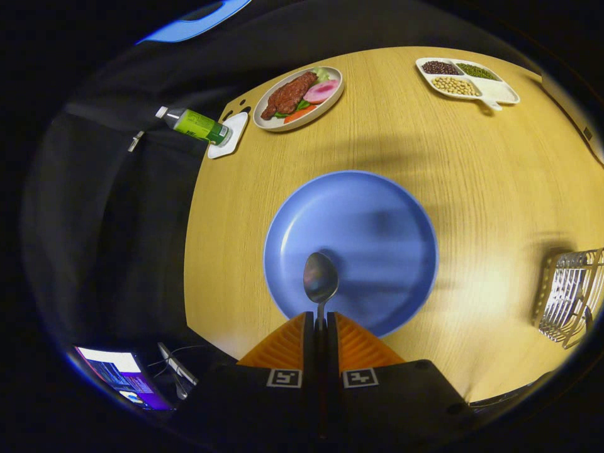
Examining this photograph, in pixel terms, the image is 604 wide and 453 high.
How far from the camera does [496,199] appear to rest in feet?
0.471

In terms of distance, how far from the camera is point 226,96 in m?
0.575

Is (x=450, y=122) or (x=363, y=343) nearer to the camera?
(x=363, y=343)

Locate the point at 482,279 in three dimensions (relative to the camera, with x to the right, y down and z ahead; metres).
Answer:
(0.178, 0.059, 0.140)

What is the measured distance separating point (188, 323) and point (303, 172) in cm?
52.2

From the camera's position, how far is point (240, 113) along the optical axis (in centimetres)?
46.3

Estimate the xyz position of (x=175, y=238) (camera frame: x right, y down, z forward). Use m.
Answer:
(-0.555, 0.054, 0.783)

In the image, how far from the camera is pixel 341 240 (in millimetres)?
232

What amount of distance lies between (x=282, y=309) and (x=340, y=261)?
0.306 ft

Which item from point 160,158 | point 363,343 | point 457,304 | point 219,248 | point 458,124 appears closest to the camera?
point 363,343

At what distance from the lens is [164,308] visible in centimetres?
68.7

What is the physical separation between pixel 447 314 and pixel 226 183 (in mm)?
454

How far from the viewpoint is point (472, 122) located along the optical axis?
0.536ft

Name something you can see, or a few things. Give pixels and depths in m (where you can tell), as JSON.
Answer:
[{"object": "round wooden tabletop", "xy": [481, 163], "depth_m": 0.157}, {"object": "green bottle", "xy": [195, 125], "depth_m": 0.381}, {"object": "small white tray", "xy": [231, 139], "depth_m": 0.452}, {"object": "white divided dish", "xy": [469, 80]}, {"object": "wire cutlery holder", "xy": [572, 294]}, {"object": "blue plate", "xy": [380, 214], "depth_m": 0.209}]

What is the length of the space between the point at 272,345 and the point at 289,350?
0.034 feet

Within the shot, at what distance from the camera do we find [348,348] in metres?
0.087

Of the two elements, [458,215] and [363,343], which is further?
[458,215]

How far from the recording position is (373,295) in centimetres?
19.8
